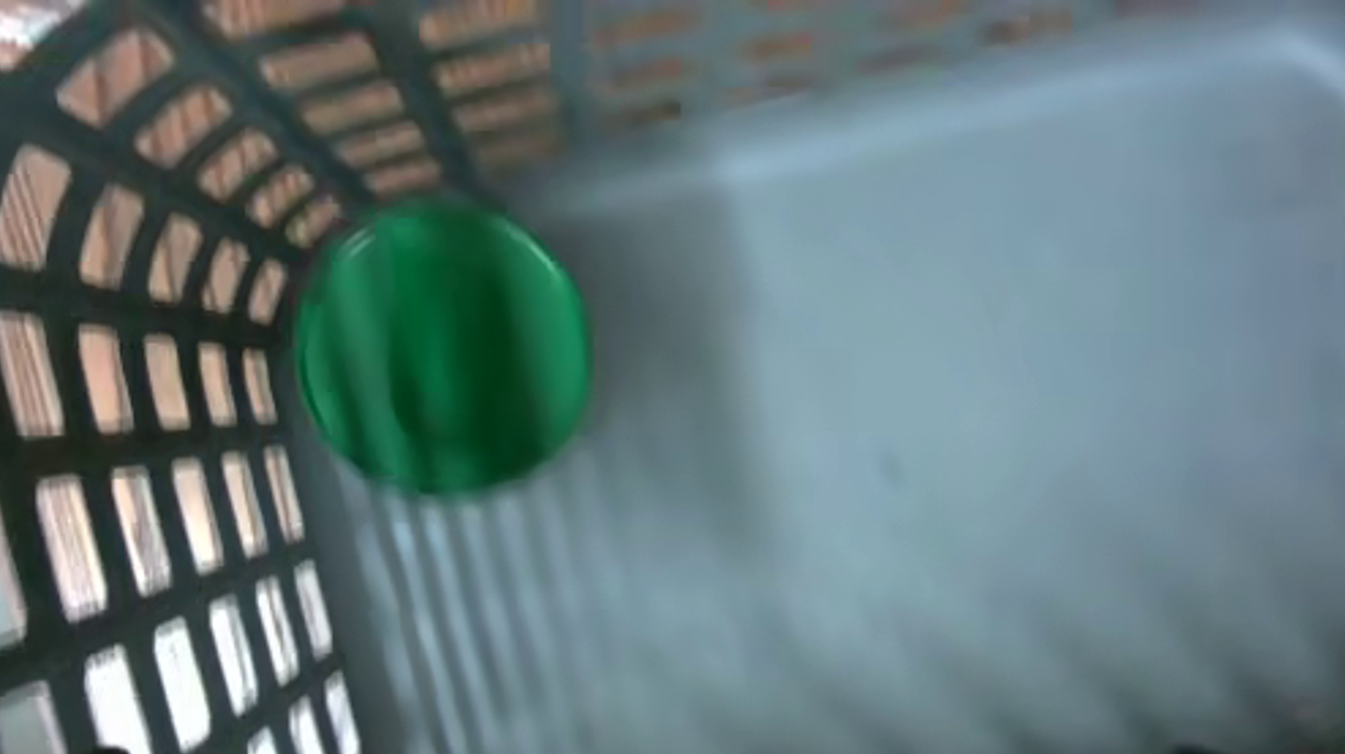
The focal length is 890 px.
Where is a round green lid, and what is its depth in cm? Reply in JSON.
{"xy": [439, 314], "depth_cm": 19.5}
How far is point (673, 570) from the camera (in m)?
0.284
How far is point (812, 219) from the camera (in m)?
0.273
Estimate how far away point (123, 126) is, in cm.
17.2
